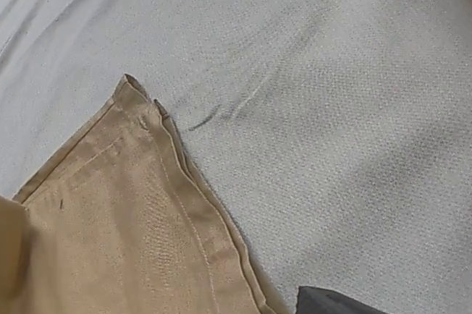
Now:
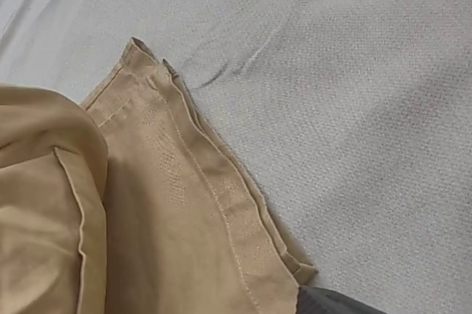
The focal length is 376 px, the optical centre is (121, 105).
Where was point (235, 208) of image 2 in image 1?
[218, 256]
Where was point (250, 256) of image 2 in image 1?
[230, 305]
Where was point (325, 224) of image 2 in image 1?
[304, 277]
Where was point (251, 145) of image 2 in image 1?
[237, 193]
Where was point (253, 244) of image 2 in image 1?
[233, 293]
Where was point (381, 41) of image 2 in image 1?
[369, 97]
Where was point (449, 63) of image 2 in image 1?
[435, 124]
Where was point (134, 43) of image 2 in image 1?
[127, 80]
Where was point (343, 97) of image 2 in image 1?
[329, 151]
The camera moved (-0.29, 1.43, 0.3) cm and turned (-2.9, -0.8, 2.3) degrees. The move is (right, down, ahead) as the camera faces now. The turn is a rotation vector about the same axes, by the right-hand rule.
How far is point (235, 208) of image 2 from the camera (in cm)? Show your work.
Same point in image 1: (218, 256)
Lens distortion: too large to triangulate
Estimated depth ≈ 18.7 cm
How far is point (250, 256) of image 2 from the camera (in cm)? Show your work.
Same point in image 1: (230, 305)
Lens distortion: too large to triangulate
Estimated depth ≈ 16.6 cm
